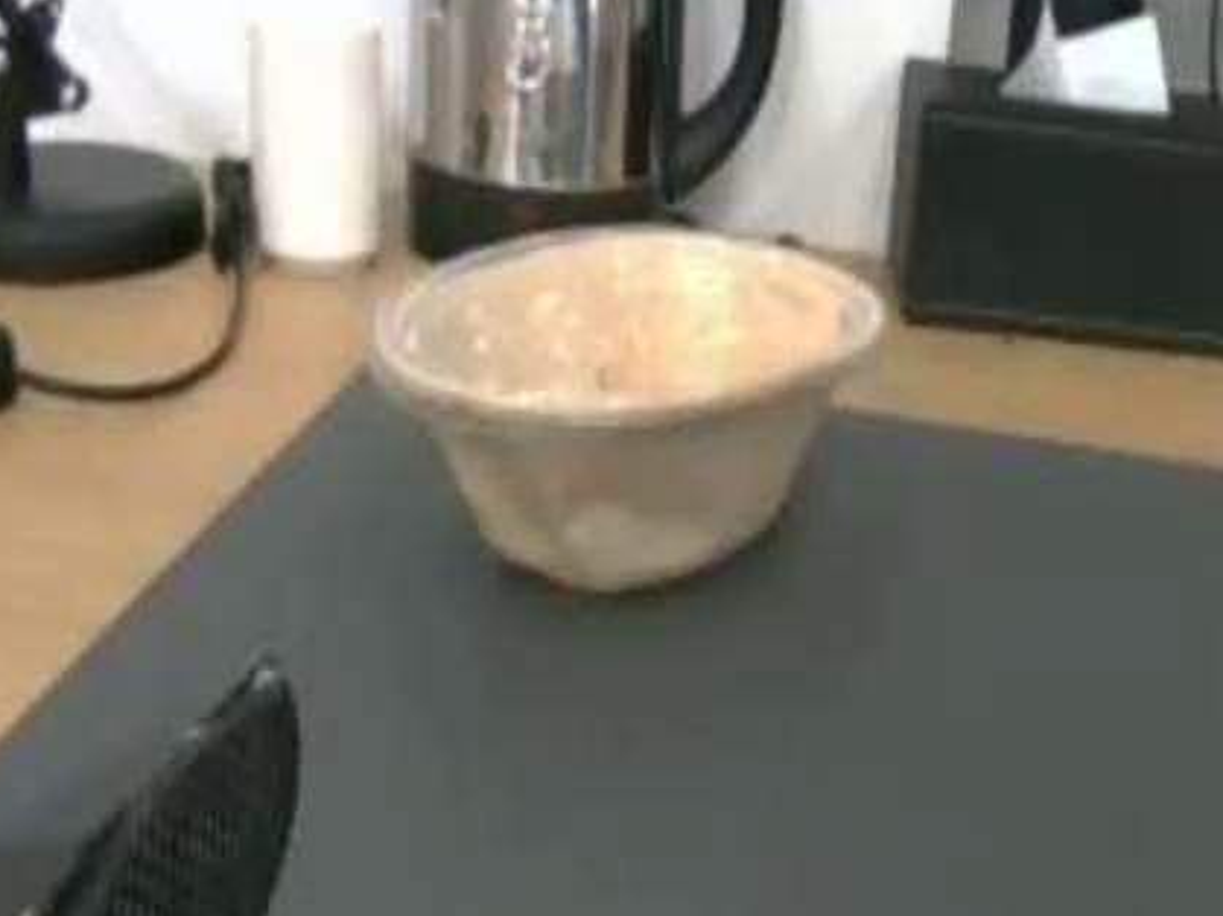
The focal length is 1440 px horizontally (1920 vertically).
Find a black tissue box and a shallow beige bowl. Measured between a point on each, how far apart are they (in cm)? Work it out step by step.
Black tissue box: at (1046, 220), depth ≈ 77.5 cm
Shallow beige bowl: at (658, 439), depth ≈ 45.7 cm
Offset in the image plane ≈ 21.5 cm
Depth offset = 77.5 - 45.7 = 31.8 cm
Straight-line distance = √(offset in the image plane² + depth offset²) = √(21.5² + 31.8²) = 38.4 cm
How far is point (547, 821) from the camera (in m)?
0.39
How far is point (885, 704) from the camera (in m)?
0.46
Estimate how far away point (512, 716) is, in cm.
43.1
